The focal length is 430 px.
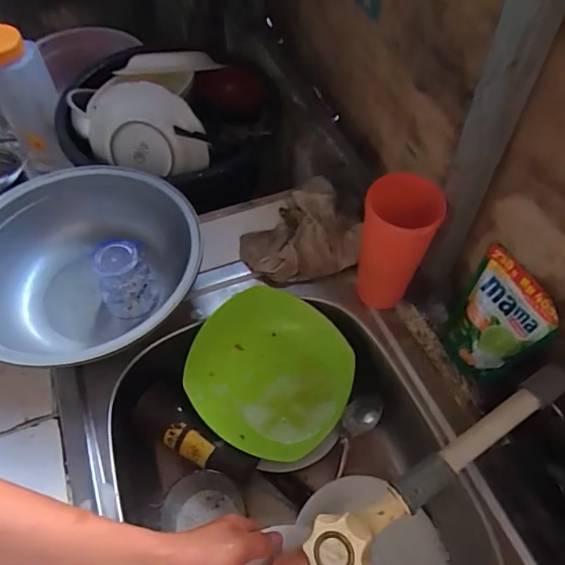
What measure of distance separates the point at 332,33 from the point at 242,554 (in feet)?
2.591

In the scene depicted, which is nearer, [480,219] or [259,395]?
[480,219]

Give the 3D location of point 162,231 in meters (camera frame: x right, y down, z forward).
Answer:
(-0.178, -0.075, 0.642)

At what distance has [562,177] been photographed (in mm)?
385

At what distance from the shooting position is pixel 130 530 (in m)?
0.378

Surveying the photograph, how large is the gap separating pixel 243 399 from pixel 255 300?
5.53 inches

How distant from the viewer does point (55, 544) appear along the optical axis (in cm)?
34.3

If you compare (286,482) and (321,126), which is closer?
(286,482)

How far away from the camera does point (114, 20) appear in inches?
48.73

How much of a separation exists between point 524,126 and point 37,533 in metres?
0.548

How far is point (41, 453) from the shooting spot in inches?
19.63

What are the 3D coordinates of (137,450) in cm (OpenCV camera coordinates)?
(-18.8, 21.8, 55.1)

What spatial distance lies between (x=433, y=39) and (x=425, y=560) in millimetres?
623

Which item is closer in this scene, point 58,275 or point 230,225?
point 58,275

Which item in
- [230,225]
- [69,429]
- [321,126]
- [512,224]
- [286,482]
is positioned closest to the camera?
[512,224]

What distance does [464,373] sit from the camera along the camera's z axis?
57.5 cm

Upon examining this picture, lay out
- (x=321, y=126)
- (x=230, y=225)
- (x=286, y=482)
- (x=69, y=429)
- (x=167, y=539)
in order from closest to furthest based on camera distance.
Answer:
(x=167, y=539), (x=69, y=429), (x=286, y=482), (x=230, y=225), (x=321, y=126)

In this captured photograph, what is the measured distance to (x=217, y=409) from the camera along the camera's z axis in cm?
58.2

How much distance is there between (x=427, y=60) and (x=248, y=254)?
13.67 inches

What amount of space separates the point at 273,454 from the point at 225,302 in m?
0.216

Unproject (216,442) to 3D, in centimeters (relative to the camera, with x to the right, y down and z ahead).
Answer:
(-8.3, 20.3, 54.0)

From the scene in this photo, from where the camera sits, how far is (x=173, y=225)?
2.086 ft

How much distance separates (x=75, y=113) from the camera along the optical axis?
0.794 meters
